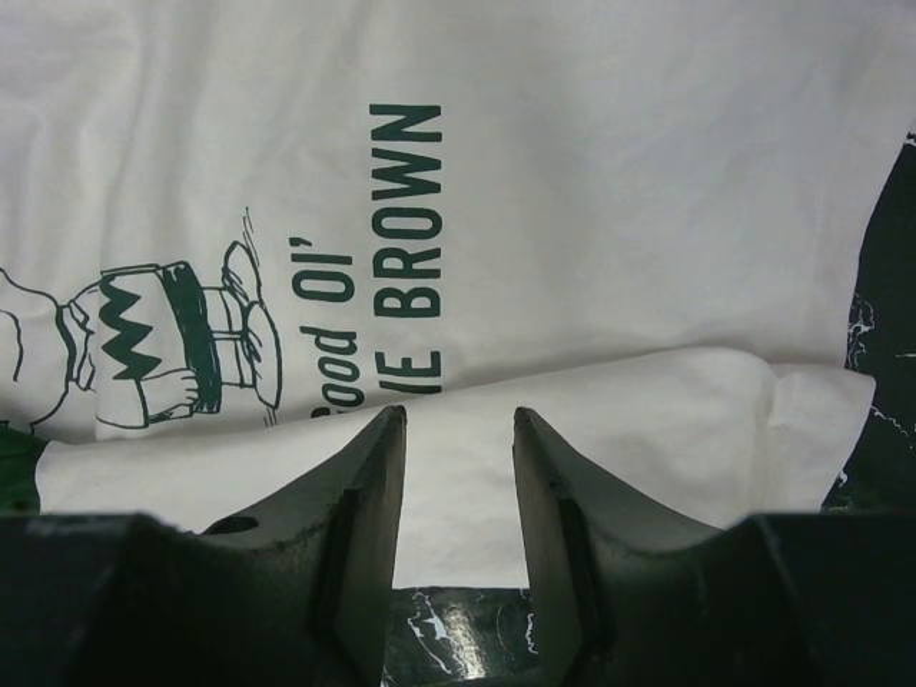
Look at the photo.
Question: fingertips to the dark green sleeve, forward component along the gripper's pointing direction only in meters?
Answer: Roughly 0.059 metres ahead of the tips.

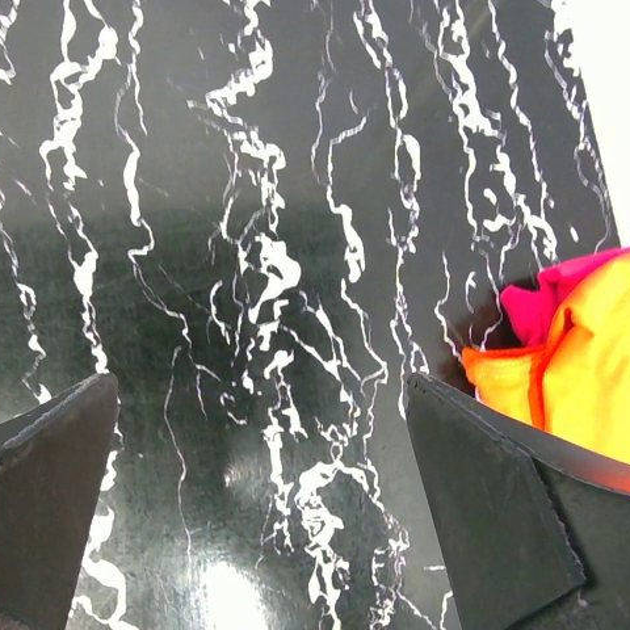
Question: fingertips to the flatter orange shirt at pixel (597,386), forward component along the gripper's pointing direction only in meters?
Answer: Roughly 0.085 metres ahead of the tips.

